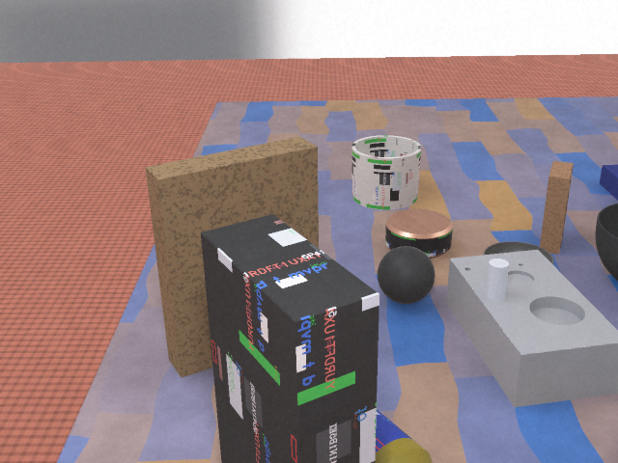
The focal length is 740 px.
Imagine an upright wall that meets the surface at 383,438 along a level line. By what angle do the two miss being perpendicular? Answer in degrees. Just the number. 2
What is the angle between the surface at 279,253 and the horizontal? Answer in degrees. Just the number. 0
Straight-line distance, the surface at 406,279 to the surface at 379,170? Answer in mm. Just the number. 279
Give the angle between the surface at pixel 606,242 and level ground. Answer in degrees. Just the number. 87
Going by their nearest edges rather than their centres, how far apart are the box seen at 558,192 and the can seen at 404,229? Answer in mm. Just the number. 110
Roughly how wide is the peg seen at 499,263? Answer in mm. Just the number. 19
